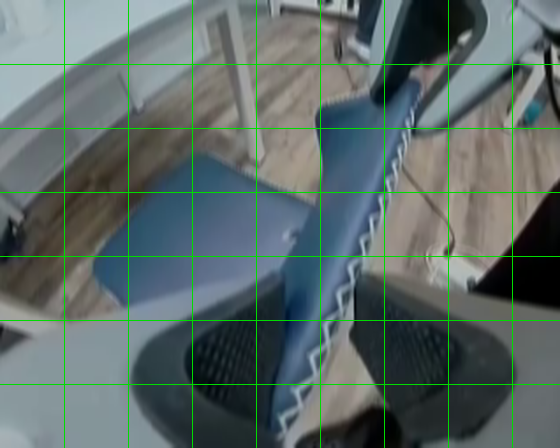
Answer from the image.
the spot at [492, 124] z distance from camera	115.1 centimeters.
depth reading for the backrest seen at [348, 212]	12.4 centimeters.
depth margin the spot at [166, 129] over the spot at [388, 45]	121.8 centimeters.
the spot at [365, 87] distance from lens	140.1 centimeters.
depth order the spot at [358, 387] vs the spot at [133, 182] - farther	The spot at [133, 182].
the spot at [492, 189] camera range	98.4 centimeters.
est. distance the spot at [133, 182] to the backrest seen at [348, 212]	131.7 centimeters.
